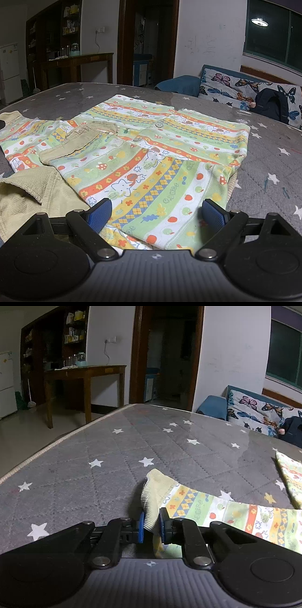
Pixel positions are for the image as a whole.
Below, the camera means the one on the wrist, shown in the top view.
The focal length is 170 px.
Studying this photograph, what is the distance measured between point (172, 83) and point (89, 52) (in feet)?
6.008

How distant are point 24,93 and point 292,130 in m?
4.602

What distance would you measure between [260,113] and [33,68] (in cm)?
443.7

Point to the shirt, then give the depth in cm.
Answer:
(157, 148), 24.9 cm

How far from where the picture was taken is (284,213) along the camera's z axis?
5.73 inches

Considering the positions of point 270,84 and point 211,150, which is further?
point 270,84

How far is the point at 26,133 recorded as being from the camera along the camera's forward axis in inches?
10.92

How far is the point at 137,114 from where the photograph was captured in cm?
36.0

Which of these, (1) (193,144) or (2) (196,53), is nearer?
(1) (193,144)

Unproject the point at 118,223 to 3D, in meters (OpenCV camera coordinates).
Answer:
(-0.028, 0.060, 0.134)

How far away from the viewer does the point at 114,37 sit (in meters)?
2.019

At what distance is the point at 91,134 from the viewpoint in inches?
9.78

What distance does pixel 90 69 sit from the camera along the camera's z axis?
2403 mm

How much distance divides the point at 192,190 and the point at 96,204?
0.334ft

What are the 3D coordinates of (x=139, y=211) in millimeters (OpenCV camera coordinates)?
(-10, 54, 149)

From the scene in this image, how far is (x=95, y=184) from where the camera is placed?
16.8 cm

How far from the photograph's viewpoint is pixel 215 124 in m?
0.327

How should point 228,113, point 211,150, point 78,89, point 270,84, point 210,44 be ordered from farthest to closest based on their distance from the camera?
1. point 210,44
2. point 270,84
3. point 78,89
4. point 228,113
5. point 211,150
